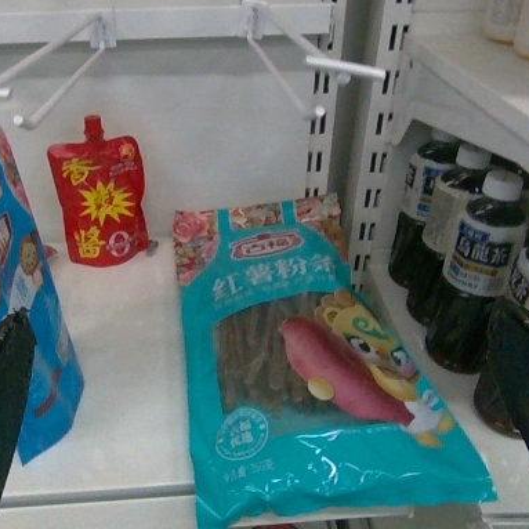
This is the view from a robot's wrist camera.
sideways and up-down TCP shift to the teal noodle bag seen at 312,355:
7.9 cm right / 25.5 cm down
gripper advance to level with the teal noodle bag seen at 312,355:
24.7 cm
